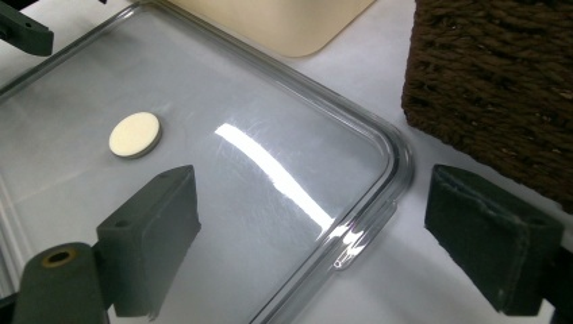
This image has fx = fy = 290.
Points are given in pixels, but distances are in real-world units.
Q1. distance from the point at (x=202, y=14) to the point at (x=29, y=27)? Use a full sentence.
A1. The direct distance between the point at (x=202, y=14) and the point at (x=29, y=27) works out to 11.6 centimetres.

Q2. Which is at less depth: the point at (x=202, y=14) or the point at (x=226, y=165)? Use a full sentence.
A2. Of the point at (x=226, y=165) and the point at (x=202, y=14), the one nearer the lens is the point at (x=226, y=165).

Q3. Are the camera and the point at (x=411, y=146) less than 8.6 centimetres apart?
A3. no

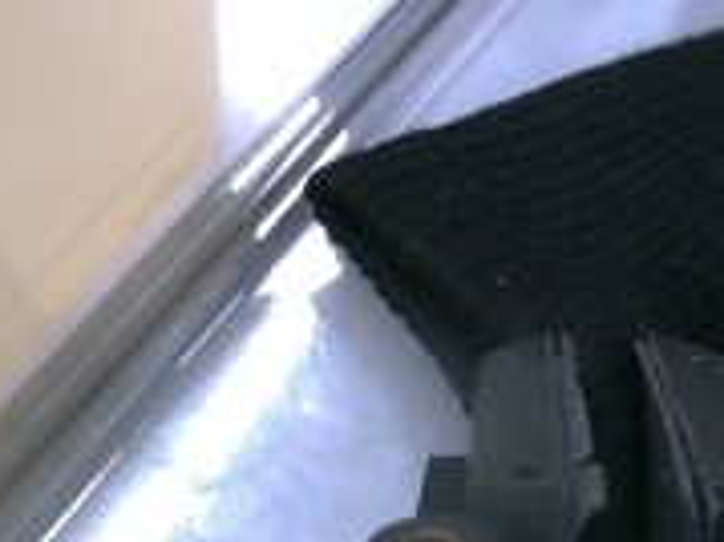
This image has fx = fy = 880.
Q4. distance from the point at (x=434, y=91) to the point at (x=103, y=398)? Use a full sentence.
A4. The direct distance between the point at (x=434, y=91) and the point at (x=103, y=398) works out to 7.7 centimetres.

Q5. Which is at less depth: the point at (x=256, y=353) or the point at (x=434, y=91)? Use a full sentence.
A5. Of the point at (x=434, y=91) and the point at (x=256, y=353), the one nearer the lens is the point at (x=256, y=353).

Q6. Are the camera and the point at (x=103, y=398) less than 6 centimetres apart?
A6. no

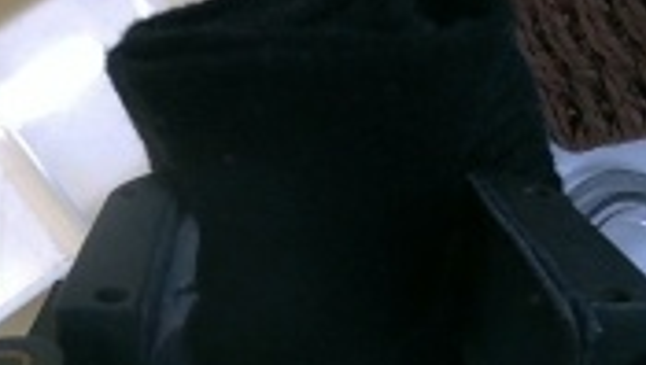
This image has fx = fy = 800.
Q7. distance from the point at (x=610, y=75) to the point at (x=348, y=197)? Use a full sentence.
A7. The direct distance between the point at (x=610, y=75) and the point at (x=348, y=197) works out to 13.5 centimetres.

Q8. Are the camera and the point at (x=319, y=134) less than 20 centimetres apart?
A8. yes

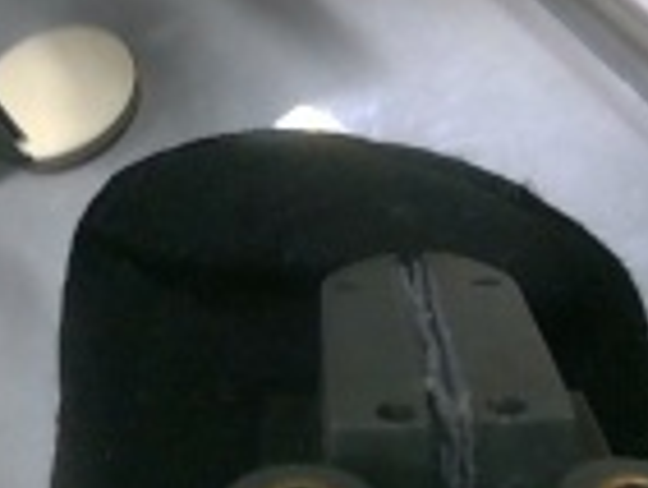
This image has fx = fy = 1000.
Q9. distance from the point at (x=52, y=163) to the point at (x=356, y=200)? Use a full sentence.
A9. The direct distance between the point at (x=52, y=163) and the point at (x=356, y=200) works out to 11.5 centimetres.

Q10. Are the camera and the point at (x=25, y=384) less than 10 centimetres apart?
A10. no

